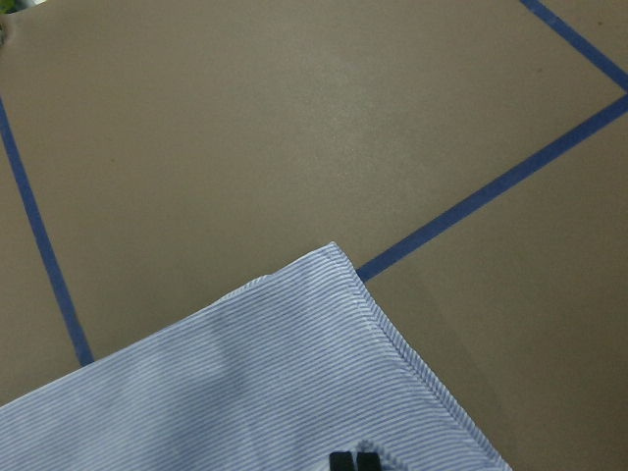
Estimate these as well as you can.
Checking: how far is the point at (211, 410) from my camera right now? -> Roughly 26 centimeters from the viewpoint.
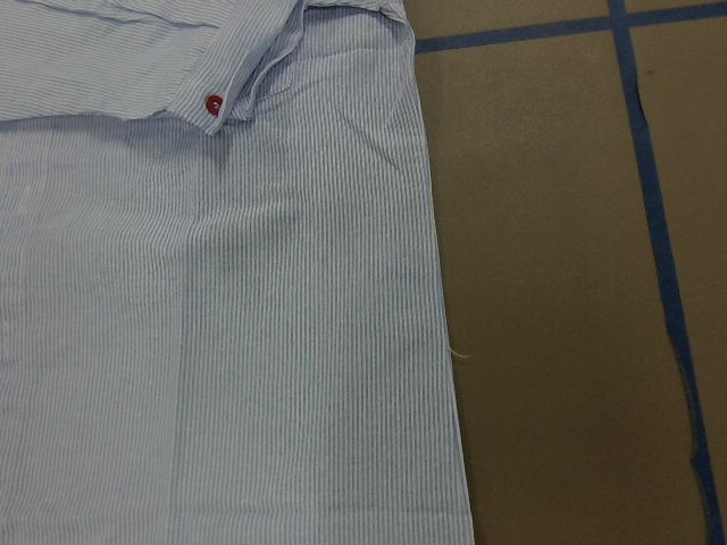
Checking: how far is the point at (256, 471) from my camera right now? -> Roughly 28 centimeters from the viewpoint.
